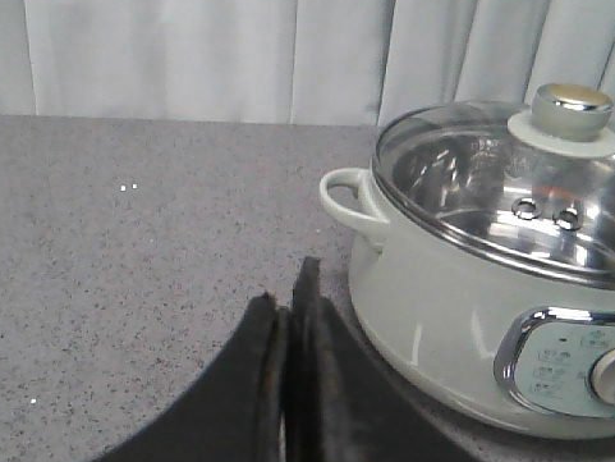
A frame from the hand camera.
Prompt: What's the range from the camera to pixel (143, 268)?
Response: 529mm

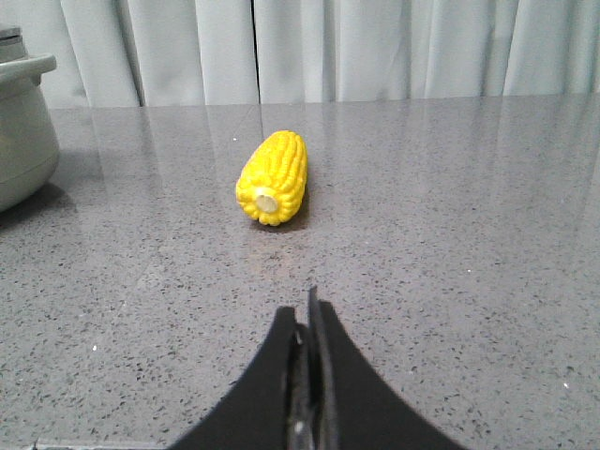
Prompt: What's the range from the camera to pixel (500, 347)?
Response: 230mm

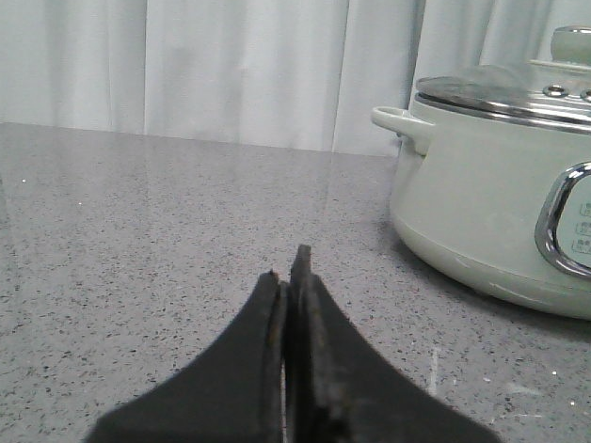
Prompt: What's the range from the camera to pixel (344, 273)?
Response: 363mm

